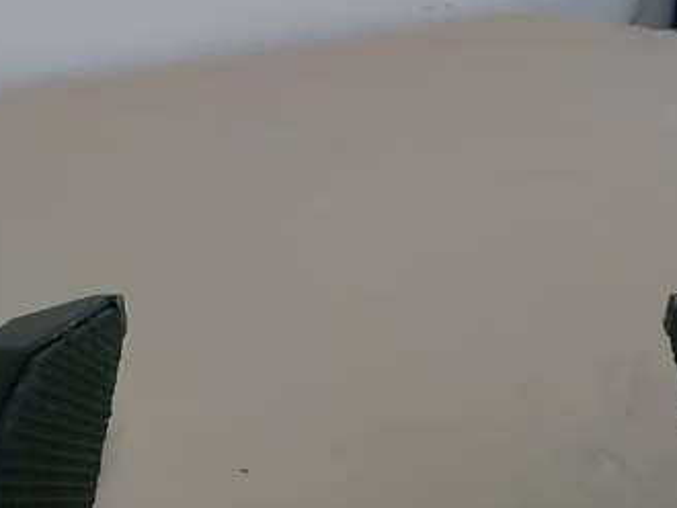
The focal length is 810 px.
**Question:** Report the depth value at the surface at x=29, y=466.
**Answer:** 7.1 cm

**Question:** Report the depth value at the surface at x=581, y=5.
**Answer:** 88.9 cm

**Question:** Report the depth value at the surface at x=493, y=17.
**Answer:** 84.1 cm

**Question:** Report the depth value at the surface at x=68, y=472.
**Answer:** 8.2 cm

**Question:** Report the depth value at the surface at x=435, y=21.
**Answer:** 82.3 cm

